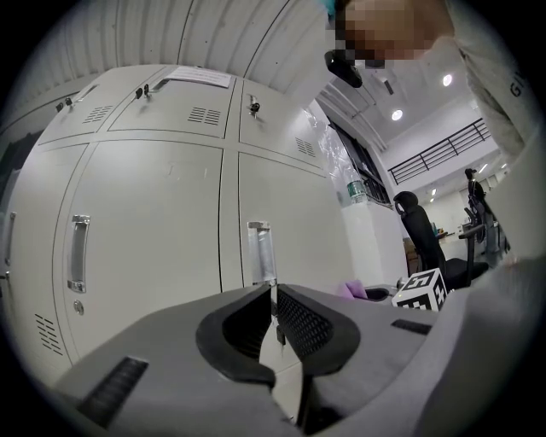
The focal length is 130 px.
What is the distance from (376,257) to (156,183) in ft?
1.667

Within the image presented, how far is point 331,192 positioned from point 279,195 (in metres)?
0.190

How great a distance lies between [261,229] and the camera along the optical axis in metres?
0.217

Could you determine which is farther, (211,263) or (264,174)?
(264,174)

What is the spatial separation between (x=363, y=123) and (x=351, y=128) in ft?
1.887

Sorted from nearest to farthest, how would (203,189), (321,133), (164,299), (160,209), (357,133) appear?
1. (164,299)
2. (160,209)
3. (203,189)
4. (321,133)
5. (357,133)

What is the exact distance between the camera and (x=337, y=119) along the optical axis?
3059 millimetres

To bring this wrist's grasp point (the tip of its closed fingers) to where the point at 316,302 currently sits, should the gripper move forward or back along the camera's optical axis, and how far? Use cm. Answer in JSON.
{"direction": "back", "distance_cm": 3.9}

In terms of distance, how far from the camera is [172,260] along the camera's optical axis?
5.53 inches

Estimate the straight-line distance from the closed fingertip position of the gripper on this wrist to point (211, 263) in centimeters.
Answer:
10.8

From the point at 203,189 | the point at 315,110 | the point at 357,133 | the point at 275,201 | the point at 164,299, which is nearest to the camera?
the point at 164,299

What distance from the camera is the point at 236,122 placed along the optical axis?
0.876 feet

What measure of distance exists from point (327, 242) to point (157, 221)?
1.060 ft

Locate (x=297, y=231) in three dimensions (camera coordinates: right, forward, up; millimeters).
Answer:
(48, 252, -25)

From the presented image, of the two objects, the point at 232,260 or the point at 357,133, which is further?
the point at 357,133

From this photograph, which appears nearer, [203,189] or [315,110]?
[203,189]

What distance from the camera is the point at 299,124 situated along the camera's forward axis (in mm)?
415

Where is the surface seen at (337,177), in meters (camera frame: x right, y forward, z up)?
(0.292, 0.534, 0.190)

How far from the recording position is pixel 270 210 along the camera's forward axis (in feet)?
0.777

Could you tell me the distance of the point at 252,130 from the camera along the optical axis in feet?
0.929

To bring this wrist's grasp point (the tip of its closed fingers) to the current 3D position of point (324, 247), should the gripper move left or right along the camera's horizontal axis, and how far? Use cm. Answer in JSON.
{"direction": "right", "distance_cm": 10.9}

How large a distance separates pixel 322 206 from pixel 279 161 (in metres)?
0.153

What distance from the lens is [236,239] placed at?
0.191 m

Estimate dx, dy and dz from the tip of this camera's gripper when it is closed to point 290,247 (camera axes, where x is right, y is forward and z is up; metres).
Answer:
(0.025, 0.124, 0.001)

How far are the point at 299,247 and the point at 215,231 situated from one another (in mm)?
155

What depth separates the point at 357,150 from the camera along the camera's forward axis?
3.594 m

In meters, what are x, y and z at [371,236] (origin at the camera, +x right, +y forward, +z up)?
(0.276, 0.309, -0.050)
